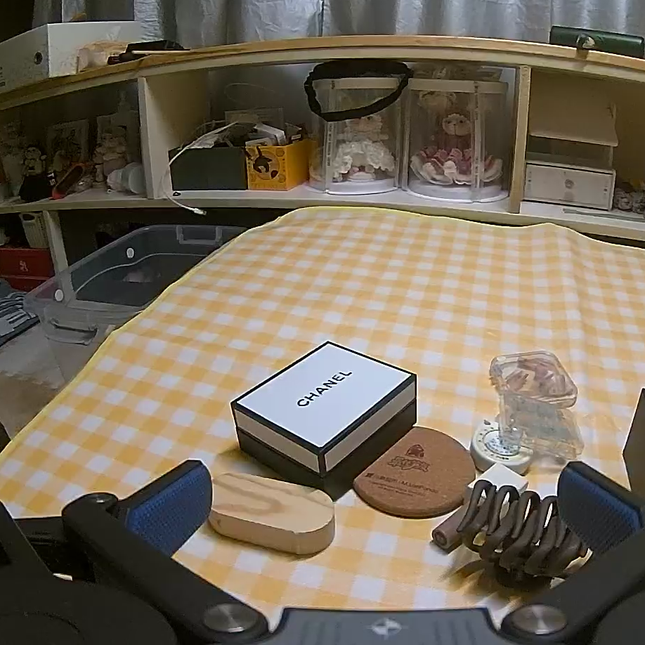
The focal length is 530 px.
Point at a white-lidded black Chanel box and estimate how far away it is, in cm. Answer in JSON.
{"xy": [321, 419], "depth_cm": 37.4}
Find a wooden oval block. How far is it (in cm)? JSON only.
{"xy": [258, 511], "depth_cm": 33.2}
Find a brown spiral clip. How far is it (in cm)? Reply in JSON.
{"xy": [520, 532], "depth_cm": 30.7}
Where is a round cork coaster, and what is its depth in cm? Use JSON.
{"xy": [422, 476], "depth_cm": 39.3}
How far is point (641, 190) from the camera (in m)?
0.911
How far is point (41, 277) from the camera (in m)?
1.144
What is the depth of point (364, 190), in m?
0.934
